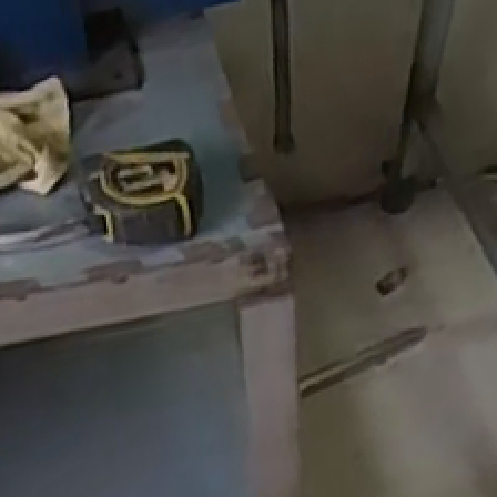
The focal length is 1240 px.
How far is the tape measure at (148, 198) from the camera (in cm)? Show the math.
Opposite edges: (78, 189), (202, 189)
Real size ~ 8.4 cm
Size in the image = 202 - 78 = 124 px
Depth = focal length * real size / size in the image = 1240 * 8.4 / 124 = 84.0 cm
